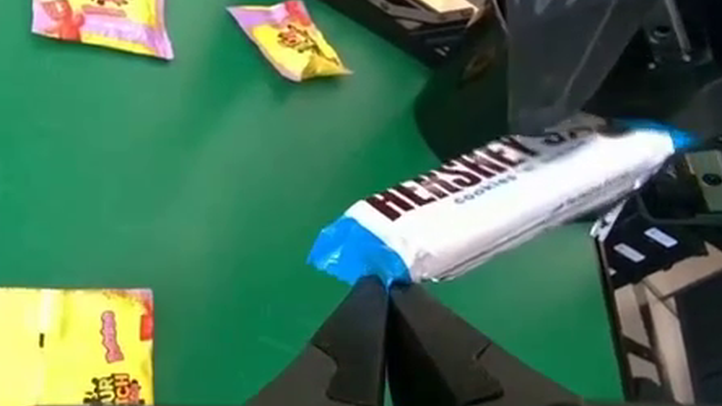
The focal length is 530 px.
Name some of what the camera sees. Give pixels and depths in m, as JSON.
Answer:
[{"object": "narrow white-and-blue wrapped chocolate bar", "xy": [500, 207], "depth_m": 0.114}]

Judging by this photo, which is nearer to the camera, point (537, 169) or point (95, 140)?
point (537, 169)

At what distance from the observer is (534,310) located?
0.410 metres

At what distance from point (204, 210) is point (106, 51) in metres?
0.121

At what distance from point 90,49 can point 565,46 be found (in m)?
0.289

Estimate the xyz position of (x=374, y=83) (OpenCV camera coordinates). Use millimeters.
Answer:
(11, -102, 454)

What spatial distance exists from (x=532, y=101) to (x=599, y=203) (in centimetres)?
3.2

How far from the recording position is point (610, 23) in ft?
0.413

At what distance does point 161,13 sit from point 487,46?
0.230m

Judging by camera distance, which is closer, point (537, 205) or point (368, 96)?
point (537, 205)

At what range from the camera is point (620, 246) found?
26.57 inches

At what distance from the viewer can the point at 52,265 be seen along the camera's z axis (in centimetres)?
24.0

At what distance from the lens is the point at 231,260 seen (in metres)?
0.293

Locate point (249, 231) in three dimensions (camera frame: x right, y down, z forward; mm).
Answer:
(-66, 17, 309)

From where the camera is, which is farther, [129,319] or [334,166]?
[334,166]

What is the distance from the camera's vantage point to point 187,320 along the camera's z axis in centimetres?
26.1

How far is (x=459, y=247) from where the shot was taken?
0.109 m

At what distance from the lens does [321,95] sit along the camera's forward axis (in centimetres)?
40.8
